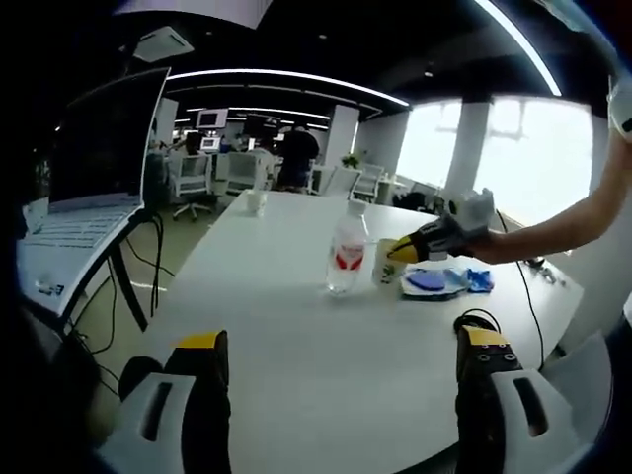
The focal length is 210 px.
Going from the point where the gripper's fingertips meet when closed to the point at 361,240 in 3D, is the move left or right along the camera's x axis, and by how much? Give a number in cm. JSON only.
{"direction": "right", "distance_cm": 4.5}

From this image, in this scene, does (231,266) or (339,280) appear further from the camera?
(231,266)

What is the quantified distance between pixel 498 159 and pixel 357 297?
3.030 m

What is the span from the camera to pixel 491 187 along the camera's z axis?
2223 millimetres

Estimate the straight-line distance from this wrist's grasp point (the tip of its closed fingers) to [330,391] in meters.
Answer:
0.147

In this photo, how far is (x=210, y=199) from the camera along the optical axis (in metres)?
2.810

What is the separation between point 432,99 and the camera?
10.519 ft

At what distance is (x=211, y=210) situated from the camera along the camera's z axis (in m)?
2.507

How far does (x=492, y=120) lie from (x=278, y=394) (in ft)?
11.827

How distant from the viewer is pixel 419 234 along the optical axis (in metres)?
0.339

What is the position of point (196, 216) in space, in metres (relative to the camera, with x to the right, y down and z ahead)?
(-1.833, -0.338, 2.279)

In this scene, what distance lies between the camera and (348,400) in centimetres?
19.2

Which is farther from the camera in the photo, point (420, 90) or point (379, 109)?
point (379, 109)

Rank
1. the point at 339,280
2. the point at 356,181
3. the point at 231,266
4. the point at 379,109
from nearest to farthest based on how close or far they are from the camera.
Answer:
the point at 339,280 < the point at 231,266 < the point at 356,181 < the point at 379,109

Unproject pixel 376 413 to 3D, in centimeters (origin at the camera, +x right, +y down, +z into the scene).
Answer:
(4.7, 19.7, 17.8)

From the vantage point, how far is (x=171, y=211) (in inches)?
93.78

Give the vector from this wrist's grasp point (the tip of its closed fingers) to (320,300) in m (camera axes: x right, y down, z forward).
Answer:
(-0.025, 0.052, 0.235)

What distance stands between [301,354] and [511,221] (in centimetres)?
275.0

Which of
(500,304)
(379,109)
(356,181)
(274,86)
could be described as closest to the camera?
(500,304)

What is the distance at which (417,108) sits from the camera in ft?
12.475

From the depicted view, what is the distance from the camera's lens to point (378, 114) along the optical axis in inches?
206.11

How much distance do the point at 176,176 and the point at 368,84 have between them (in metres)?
4.131

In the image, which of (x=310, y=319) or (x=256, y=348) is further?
(x=310, y=319)

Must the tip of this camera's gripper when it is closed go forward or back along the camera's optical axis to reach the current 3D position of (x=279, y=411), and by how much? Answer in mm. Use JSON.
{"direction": "forward", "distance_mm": 39}

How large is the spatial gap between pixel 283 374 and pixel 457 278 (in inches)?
18.60

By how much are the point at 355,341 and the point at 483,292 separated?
17.29 inches

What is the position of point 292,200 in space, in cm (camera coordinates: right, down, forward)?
(-20.7, -20.0, 97.7)
